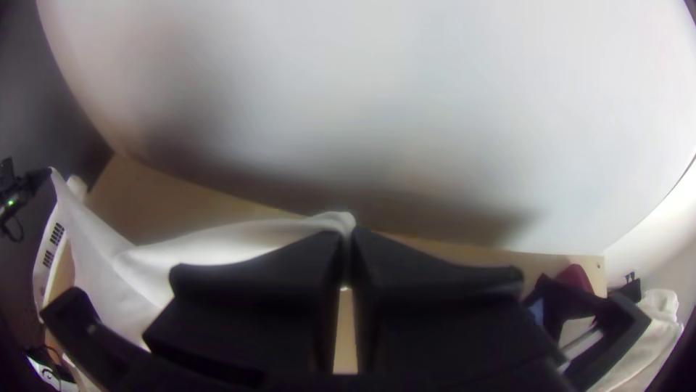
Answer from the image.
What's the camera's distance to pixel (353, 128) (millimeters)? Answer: Somewhere near 364 millimeters.
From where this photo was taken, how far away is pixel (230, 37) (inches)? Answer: 11.3 inches, roughly.
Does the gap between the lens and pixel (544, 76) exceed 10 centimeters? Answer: yes
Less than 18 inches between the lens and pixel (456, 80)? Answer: yes
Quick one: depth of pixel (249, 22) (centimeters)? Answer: Depth: 26.3 centimeters.
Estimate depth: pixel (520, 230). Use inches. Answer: I'd say 17.4 inches.
